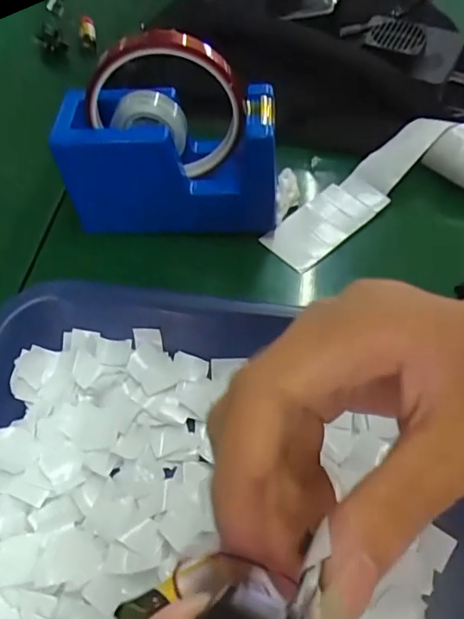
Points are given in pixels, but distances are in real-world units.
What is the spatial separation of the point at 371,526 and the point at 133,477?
14.6cm

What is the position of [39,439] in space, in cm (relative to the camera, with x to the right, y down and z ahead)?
(-9.5, 6.4, 24.3)

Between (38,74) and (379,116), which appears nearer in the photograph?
(379,116)

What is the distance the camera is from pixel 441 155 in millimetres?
348

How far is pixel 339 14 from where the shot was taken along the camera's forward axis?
0.377m

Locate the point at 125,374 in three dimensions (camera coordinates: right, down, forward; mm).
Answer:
(-57, 35, 266)

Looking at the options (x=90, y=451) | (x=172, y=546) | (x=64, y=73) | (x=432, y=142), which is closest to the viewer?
(x=172, y=546)

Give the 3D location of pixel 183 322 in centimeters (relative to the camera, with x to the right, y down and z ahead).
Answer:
(-2.7, 0.7, 27.0)

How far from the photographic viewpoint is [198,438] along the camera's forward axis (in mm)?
254

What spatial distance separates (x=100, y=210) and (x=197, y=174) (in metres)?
0.067

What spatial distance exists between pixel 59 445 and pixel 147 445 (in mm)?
43

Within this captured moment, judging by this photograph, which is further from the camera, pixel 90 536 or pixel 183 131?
pixel 183 131

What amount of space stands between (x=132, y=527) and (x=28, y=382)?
9.2cm

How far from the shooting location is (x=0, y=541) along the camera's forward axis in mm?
216

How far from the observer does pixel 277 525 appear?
13.1 centimetres

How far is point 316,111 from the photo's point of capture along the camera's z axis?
373mm

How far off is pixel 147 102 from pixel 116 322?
12.8 cm

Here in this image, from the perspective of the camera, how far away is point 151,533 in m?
0.219

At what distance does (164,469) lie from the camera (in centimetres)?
24.4

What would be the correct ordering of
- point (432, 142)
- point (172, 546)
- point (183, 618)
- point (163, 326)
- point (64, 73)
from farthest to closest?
point (64, 73)
point (432, 142)
point (163, 326)
point (172, 546)
point (183, 618)

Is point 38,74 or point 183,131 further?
point 38,74

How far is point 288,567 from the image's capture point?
12.4 centimetres

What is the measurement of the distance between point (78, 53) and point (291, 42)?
20.7 centimetres
